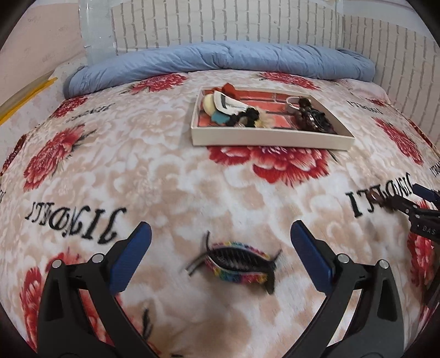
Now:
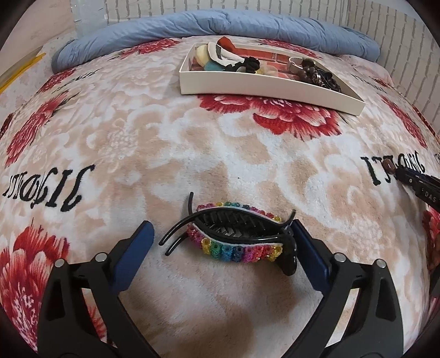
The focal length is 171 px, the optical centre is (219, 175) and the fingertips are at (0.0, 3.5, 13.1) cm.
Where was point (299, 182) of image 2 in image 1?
[287, 223]
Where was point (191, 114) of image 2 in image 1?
[203, 167]
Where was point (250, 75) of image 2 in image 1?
[250, 130]
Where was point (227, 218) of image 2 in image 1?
[232, 254]
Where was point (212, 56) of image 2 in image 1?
[218, 107]
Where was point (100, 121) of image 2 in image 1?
[125, 167]
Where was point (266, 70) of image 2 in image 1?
[265, 118]
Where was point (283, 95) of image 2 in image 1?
[279, 143]
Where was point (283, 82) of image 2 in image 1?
[279, 133]
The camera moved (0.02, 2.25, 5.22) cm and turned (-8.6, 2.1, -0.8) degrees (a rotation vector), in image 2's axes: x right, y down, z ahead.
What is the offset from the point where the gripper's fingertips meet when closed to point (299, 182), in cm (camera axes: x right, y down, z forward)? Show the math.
Match in image 1: (287, 223)
Lens distortion: small
Without the rotation = (287, 223) rotated by (8.6, -2.1, 0.8) degrees = (277, 197)
Shift in x = 277 - 299 = -22 px
Pixels from centre = 277 - 219 = 58 px
Depth = (focal length * move right - pixels from centre * move ahead) / shift = (171 * 0.02 - 58 * 5.22) / (-22) = (3.42 - 302.76) / (-22) = -299.34 / (-22) = 13.6 cm
Right of the camera ~ 6.9 cm
Down from the camera ~ 0.7 cm
Offset = (right, down, depth) - fingertips = (6.9, 0.7, 13.6) - (0.0, 3.5, 13.1) = (6.9, -2.8, 0.5) cm
Between the fingers? no
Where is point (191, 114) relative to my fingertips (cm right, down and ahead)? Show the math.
Match in image 1: (203, 167)
Lens distortion: too large to triangulate
Estimated depth ~ 19.1 cm
Right of the camera ~ -3.3 cm
Down from the camera ~ -7.2 cm
Offset = (right, down, depth) - fingertips = (-3.3, -7.2, 19.1) - (0.0, 3.5, 13.1) = (-3.3, -10.7, 6.0) cm
Between the fingers? no
